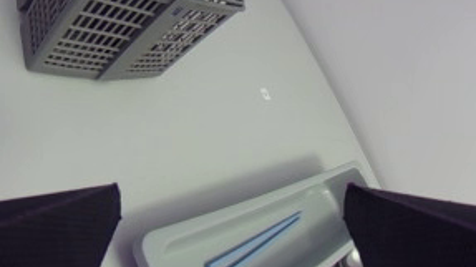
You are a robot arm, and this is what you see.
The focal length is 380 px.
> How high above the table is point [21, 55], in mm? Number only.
0
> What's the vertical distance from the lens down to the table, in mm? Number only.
238
